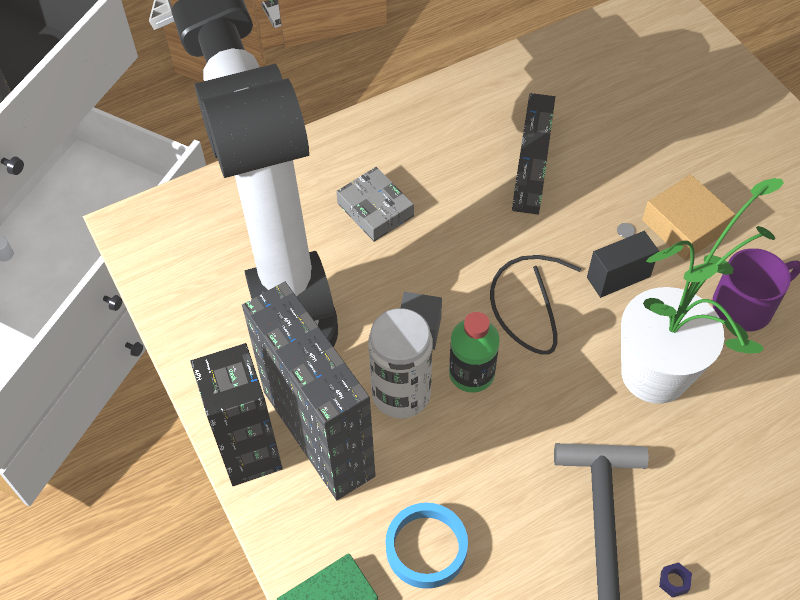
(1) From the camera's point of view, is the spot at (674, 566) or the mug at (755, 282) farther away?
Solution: The mug at (755, 282).
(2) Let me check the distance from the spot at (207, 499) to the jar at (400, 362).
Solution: 0.95m.
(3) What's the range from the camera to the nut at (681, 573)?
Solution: 1.23m.
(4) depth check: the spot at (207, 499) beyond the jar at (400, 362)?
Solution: Yes.
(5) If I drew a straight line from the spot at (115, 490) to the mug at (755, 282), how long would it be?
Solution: 1.25m.
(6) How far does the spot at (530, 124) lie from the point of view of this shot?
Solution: 1.55m.
